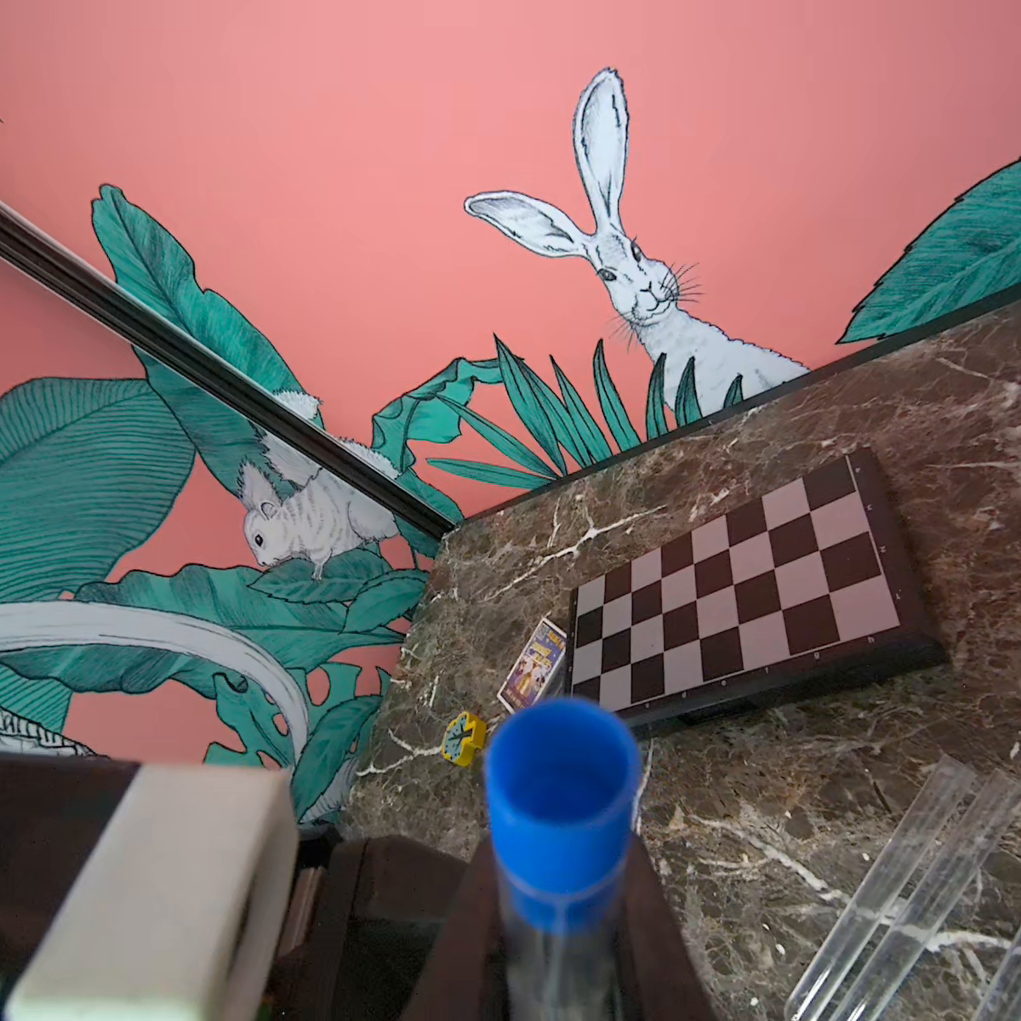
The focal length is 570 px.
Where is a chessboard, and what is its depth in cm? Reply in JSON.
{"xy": [772, 607], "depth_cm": 38.8}
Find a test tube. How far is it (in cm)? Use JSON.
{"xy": [948, 784], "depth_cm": 29.0}
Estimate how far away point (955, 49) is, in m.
0.342
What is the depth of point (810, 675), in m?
0.349
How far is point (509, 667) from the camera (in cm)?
62.0
